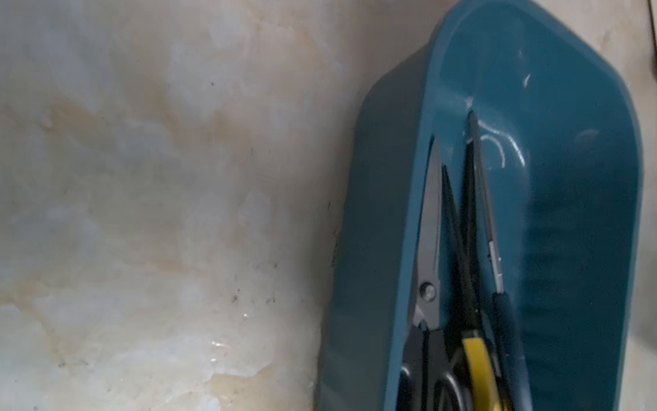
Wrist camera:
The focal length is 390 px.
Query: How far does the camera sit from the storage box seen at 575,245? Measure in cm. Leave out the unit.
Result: 23.1
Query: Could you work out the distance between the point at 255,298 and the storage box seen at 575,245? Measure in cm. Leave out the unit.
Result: 19.0
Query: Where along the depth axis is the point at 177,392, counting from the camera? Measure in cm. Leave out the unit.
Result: 15.2
